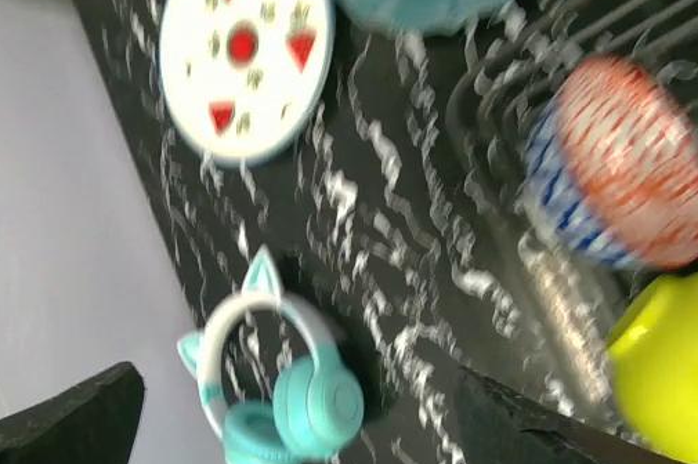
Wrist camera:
Which border of the image, right or left, is nearer to the dish rack at pixel (669, 17)?
A: left
B: right
B

If the dish rack at pixel (669, 17) swapped spots with whatever lies at the centre of the frame, would the centre item head left or right?
A: right
B: left
A

